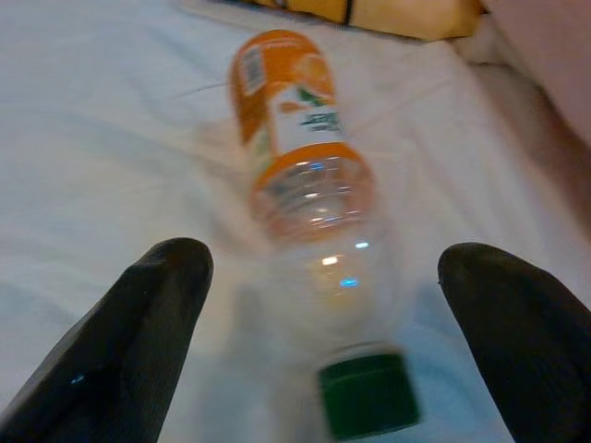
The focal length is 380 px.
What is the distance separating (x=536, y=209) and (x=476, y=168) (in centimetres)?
3.5

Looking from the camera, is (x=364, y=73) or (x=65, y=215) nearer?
(x=65, y=215)

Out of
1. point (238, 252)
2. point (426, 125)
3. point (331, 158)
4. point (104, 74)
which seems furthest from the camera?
point (104, 74)

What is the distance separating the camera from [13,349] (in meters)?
0.159

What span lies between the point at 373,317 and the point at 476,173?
9.9cm

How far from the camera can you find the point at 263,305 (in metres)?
0.166

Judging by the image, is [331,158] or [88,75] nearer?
[331,158]

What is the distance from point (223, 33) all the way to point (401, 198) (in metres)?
0.179

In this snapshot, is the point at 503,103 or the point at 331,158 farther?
the point at 503,103

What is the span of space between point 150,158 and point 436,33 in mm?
193

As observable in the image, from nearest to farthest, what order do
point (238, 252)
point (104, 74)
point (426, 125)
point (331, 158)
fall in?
point (331, 158) → point (238, 252) → point (426, 125) → point (104, 74)

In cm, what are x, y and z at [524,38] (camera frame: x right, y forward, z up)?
(10.9, 18.2, 9.0)

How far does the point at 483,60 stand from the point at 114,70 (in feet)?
0.793

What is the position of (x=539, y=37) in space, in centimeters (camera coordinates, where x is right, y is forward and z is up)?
(10.9, 17.0, 8.4)

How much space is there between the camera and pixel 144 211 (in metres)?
0.195

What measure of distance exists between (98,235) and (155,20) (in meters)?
0.181

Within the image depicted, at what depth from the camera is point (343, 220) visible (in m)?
0.159

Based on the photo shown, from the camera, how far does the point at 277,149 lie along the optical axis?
159 mm

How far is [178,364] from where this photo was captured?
0.081m

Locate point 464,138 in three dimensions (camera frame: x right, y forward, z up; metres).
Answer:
(0.092, 0.210, 0.047)

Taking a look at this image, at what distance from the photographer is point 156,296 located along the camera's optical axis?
0.068 metres

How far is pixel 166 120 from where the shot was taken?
0.228 meters

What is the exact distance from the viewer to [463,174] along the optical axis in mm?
199
